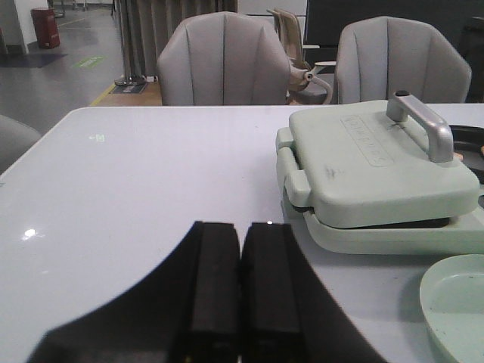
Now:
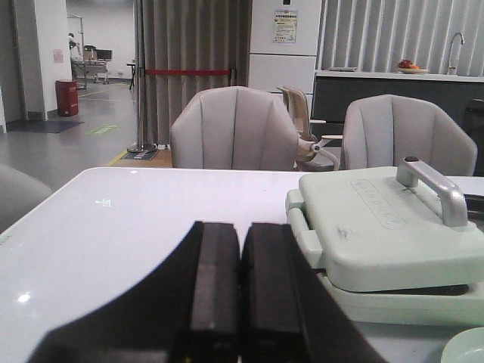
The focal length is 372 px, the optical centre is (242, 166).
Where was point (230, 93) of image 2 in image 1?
[217, 20]
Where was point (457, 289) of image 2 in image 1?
[438, 222]
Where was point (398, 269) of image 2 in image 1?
[382, 206]
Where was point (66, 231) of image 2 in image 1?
[59, 176]
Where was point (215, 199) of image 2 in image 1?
[206, 137]
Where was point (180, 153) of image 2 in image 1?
[169, 87]
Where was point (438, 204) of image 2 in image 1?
[425, 139]
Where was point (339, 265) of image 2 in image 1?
[326, 204]
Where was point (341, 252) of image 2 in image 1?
[328, 191]
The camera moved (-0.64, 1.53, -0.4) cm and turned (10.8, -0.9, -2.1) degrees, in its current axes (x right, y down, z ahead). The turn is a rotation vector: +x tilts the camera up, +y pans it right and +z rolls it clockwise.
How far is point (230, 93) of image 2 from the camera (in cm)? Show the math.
In image 1: (217, 20)
Lens distortion: small
Without the rotation = (217, 20) rotated by (-10.8, 0.9, 2.1) degrees = (228, 96)
Disparity in y = 96 - 93 = 3 px, too small to triangulate
Depth ≈ 153.2 cm
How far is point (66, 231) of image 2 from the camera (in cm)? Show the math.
In image 1: (59, 176)
Lens distortion: small
Without the rotation = (59, 176) rotated by (-10.8, 0.9, 2.1) degrees = (61, 240)
Disparity in y = 240 - 231 = 9 px, too small to triangulate
Depth ≈ 59.5 cm
